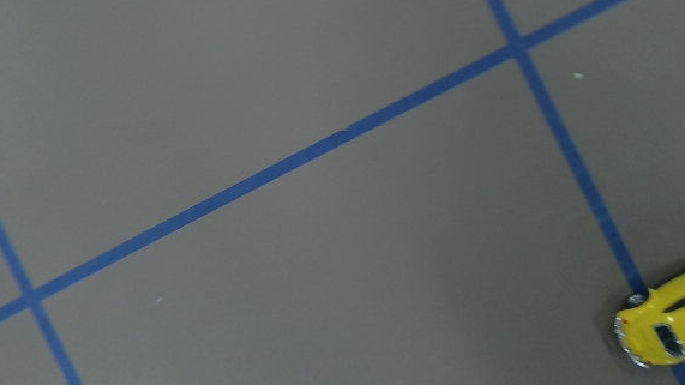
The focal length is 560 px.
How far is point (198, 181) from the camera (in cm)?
41.1
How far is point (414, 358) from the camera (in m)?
0.41
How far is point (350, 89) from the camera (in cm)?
40.2
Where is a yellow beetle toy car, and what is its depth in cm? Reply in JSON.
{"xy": [649, 329], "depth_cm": 37.0}
